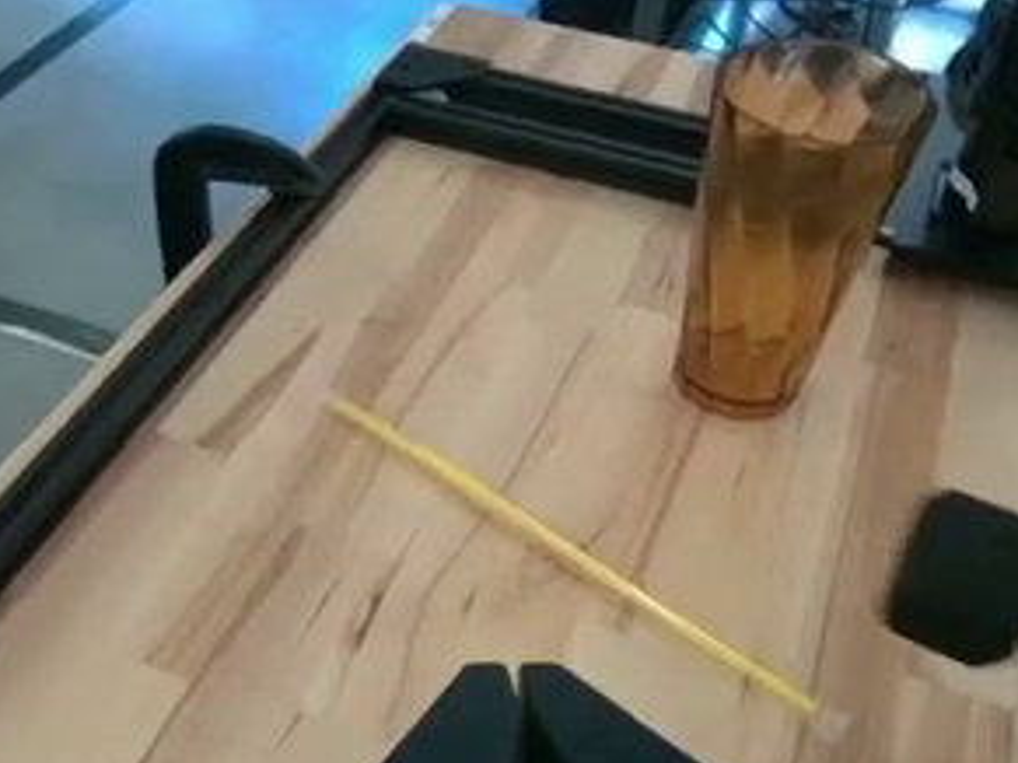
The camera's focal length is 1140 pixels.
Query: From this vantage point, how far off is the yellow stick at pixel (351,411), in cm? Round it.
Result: 55cm.
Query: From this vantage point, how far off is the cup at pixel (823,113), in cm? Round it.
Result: 45cm.
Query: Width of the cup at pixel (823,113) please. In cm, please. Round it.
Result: 7cm.
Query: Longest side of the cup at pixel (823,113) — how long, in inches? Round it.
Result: 7in.
